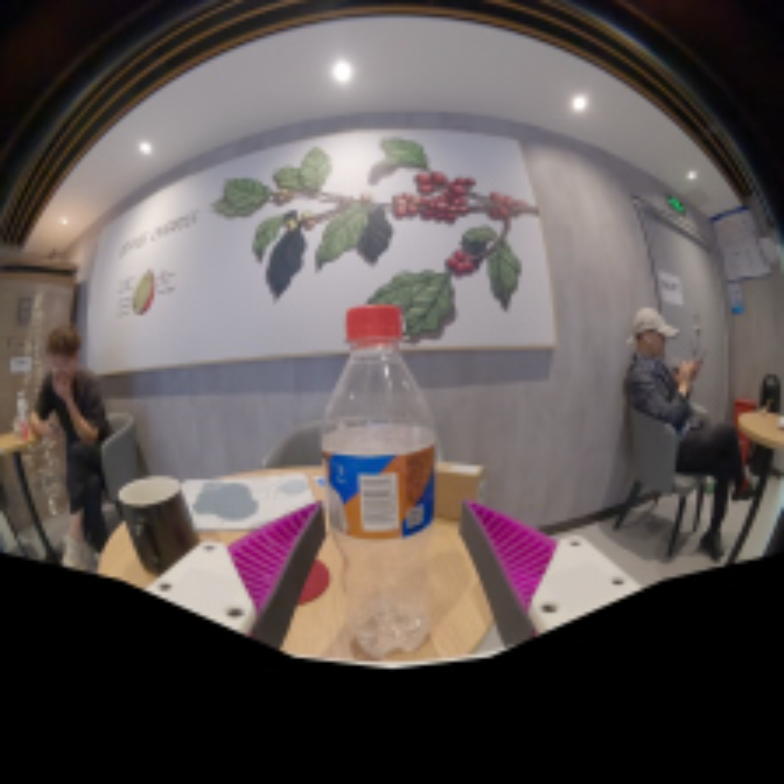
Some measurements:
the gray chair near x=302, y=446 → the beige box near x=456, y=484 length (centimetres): 86.5
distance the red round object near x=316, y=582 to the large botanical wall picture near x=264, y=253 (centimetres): 140.0
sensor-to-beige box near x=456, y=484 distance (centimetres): 38.0
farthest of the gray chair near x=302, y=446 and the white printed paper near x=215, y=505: gray chair
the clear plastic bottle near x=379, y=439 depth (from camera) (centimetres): 13.8
